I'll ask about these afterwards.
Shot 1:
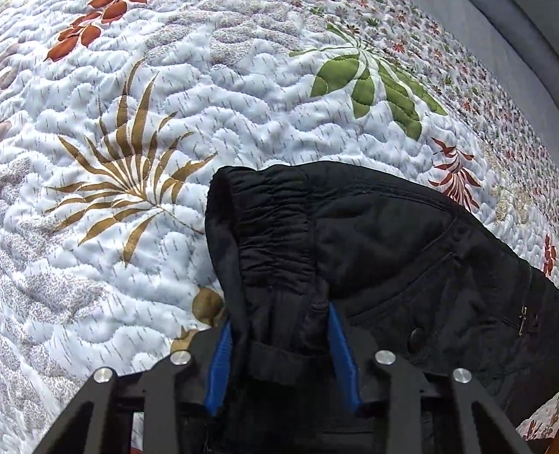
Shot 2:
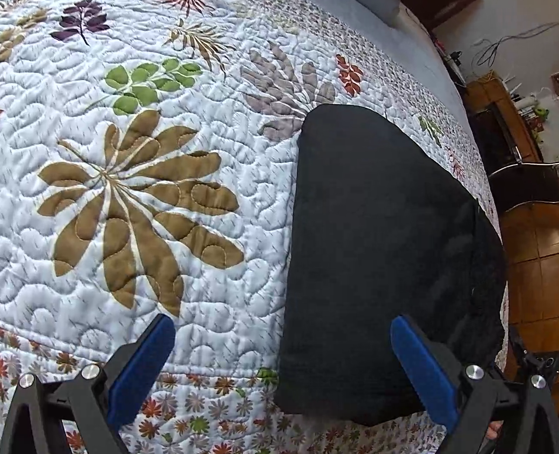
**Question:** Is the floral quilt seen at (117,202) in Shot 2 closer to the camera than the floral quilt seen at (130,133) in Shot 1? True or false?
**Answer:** false

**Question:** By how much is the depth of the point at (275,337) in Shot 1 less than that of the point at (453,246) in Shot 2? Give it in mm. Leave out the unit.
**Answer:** 90

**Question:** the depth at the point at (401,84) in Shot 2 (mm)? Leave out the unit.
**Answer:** 472

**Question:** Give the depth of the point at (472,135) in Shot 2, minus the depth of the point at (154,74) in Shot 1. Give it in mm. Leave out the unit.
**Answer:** 596

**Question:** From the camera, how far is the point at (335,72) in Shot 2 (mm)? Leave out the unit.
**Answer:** 345

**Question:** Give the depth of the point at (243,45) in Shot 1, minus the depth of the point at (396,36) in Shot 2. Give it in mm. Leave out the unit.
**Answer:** -476

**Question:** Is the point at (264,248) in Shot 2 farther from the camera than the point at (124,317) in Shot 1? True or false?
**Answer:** true

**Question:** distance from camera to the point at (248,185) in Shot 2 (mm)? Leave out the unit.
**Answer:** 202

